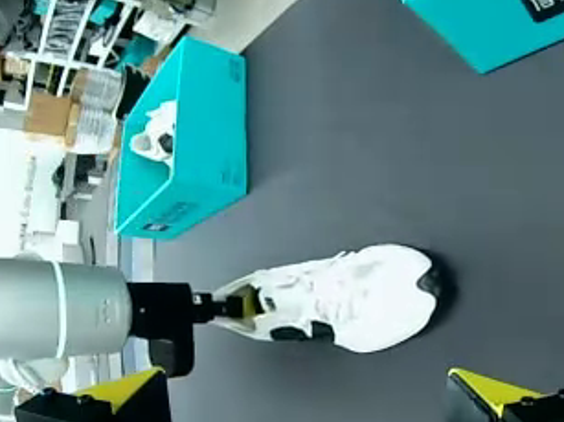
1. distance the shoe @ (x=366, y=298) and the shoebox @ (x=162, y=200)
(in cm) Leave out the unit.
42.1
2. How wide does the hand have to open to take the shoe @ (x=366, y=298) in cm? Leave out the unit.
9.0
3. How far back from the lens is the shoe @ (x=366, y=298) in cm? Leave out the unit.
37.3
